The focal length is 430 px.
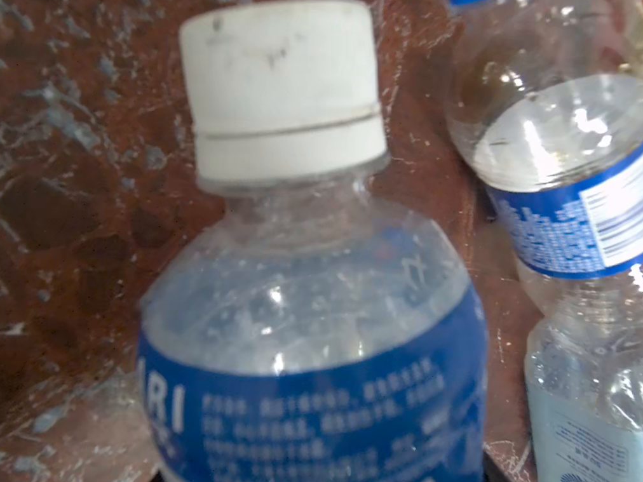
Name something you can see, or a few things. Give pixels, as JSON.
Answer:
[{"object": "white-capped bottle", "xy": [316, 328]}]

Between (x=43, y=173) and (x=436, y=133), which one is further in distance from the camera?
(x=436, y=133)

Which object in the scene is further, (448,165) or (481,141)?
(448,165)

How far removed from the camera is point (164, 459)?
0.205ft

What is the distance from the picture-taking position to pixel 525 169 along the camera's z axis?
0.13 meters

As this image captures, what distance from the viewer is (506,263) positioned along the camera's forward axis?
0.651 ft

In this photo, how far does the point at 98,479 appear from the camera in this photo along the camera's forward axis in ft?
0.39

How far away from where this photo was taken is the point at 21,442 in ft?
0.36

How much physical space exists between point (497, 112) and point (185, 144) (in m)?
0.09

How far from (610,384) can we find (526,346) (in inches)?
1.90

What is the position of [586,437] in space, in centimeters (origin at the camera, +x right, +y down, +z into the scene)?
(12.1, 8.4, 19.4)

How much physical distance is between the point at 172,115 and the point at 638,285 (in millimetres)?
167

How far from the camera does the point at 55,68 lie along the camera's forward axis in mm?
97

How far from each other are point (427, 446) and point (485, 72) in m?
0.11

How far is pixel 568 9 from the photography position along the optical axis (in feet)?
0.39

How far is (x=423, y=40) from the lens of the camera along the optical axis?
14.9 cm

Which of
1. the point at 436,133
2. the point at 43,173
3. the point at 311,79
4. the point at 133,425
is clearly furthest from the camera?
the point at 436,133

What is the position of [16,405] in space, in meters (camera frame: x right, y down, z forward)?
(-0.074, 0.037, 0.107)
